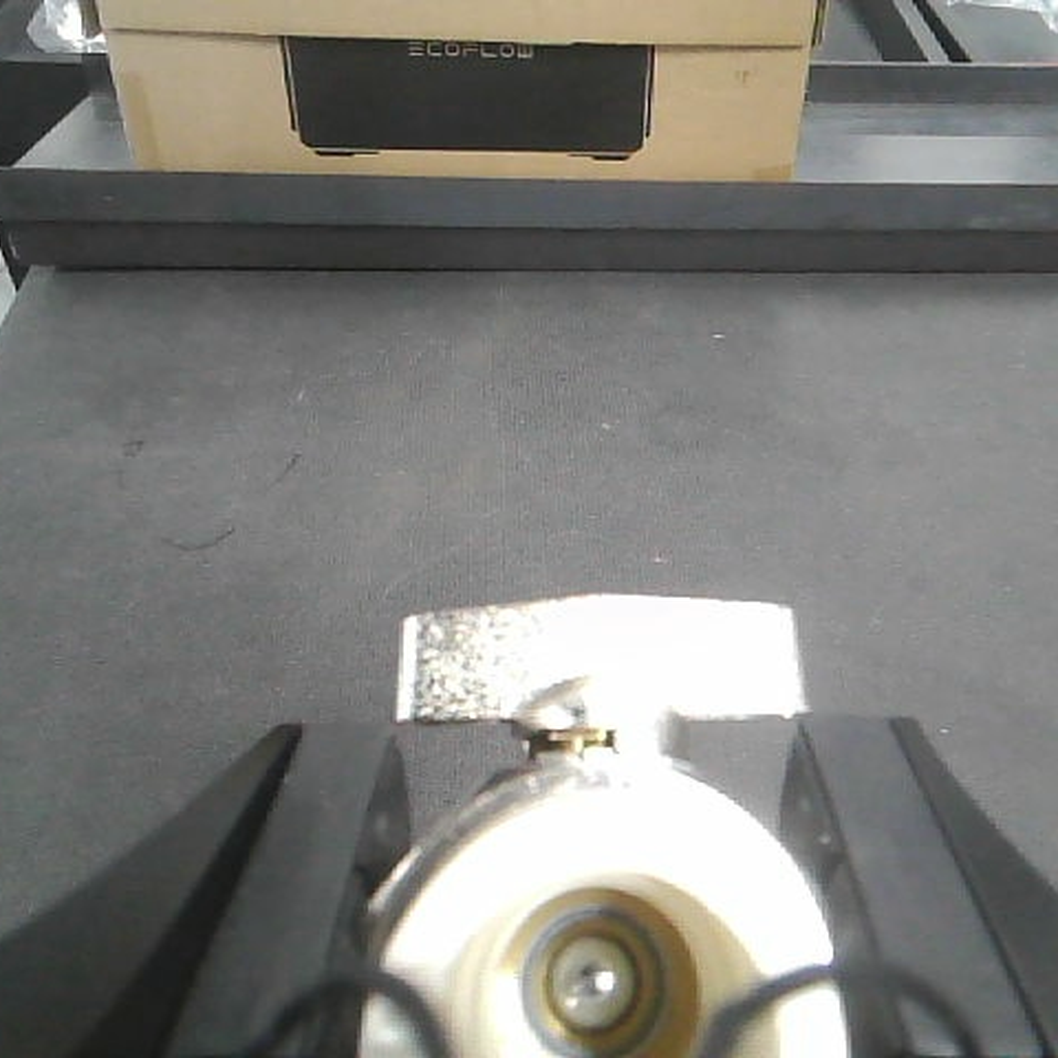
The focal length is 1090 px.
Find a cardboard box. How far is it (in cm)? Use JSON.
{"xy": [450, 91], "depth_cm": 75.7}
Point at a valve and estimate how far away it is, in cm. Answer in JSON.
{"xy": [598, 929], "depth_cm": 9.9}
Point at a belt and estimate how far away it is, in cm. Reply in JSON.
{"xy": [602, 441], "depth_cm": 69.7}
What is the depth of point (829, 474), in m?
0.68
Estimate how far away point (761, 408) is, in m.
0.73
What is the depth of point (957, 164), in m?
0.84
